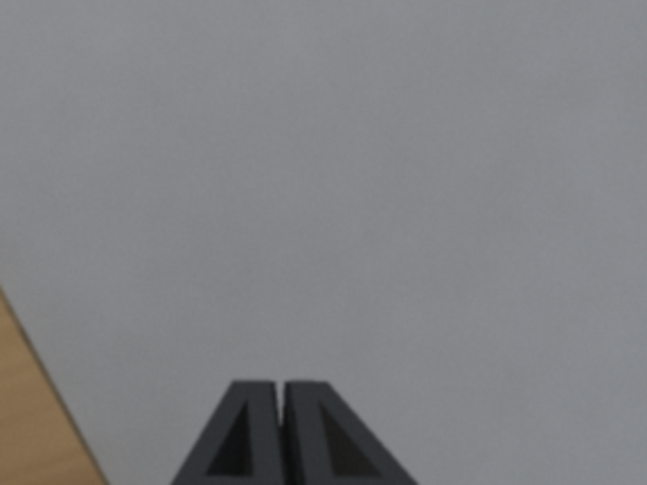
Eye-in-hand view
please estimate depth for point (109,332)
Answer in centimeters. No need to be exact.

13

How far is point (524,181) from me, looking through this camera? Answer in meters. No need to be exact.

0.13

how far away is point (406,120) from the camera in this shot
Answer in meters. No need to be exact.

0.12

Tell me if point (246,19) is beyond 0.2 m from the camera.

no

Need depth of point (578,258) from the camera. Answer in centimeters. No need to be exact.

13

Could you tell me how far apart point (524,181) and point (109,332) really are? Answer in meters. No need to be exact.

0.05

